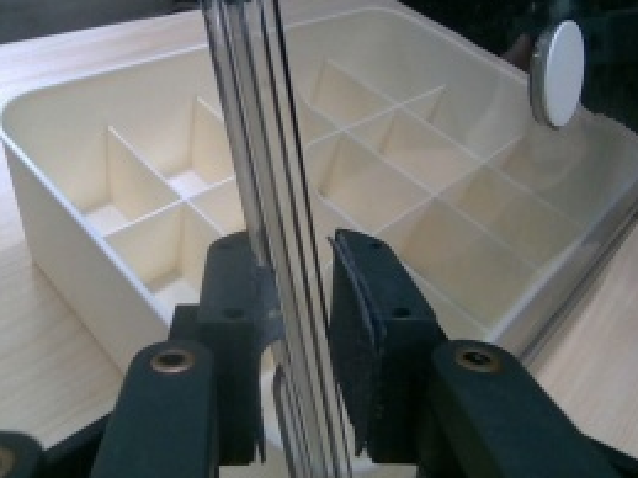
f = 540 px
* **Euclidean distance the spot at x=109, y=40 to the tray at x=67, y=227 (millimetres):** 274
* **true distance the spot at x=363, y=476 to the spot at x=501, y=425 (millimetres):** 52
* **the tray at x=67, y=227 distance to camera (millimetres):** 188
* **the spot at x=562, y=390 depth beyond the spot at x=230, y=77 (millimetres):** 217
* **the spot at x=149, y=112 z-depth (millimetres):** 269
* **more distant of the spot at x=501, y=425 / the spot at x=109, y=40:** spot at x=109, y=40
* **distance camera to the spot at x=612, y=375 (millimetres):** 309
